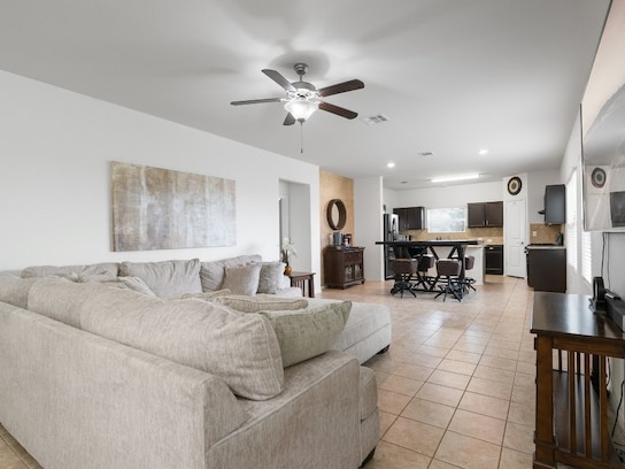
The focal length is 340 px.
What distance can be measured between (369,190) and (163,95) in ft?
18.4

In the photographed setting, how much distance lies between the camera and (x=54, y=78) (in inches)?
117

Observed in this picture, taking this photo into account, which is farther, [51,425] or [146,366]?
[51,425]

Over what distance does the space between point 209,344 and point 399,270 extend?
5.39 metres

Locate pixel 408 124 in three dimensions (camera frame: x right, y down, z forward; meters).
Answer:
(1.22, -1.39, 4.24)

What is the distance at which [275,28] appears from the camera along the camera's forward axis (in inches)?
89.3

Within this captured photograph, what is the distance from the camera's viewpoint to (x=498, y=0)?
200 centimetres

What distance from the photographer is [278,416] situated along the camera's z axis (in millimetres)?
1093

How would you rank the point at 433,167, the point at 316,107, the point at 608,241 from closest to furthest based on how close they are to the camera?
1. the point at 608,241
2. the point at 316,107
3. the point at 433,167

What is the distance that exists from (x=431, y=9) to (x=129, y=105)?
119 inches

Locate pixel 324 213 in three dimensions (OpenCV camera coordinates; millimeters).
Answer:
(266, -456, 7236)

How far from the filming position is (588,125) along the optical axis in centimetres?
210

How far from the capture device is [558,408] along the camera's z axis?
6.47 ft

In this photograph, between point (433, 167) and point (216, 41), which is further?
point (433, 167)

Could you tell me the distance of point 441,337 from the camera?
12.2ft

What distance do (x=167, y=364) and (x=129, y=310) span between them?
16.8 inches

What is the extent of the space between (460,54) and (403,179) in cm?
608

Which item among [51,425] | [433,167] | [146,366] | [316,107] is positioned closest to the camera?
[146,366]

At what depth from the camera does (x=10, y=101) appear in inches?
114

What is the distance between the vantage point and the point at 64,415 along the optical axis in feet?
4.63

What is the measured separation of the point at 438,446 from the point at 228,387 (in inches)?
57.2

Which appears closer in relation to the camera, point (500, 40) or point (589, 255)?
point (500, 40)

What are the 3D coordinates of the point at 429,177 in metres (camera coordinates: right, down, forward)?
(2.88, -1.40, 8.23)
